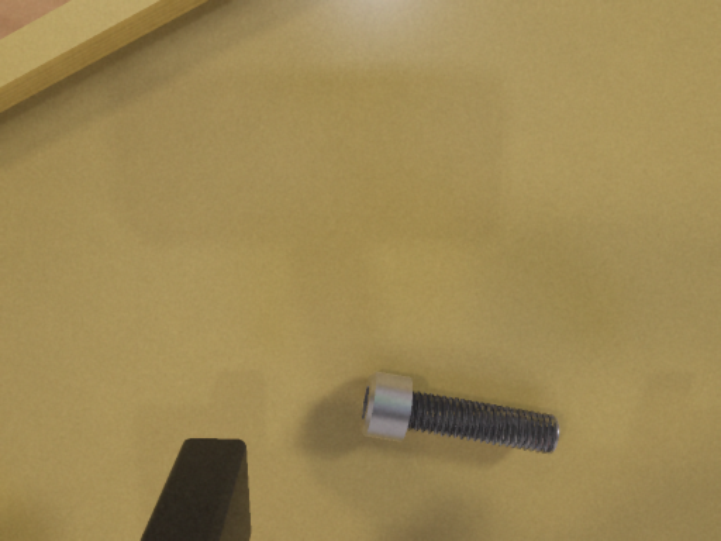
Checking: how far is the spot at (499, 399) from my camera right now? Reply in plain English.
About 13.5 cm.
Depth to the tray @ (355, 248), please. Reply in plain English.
The depth is 12.5 cm.
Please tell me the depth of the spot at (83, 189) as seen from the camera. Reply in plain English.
Its depth is about 12.1 cm.
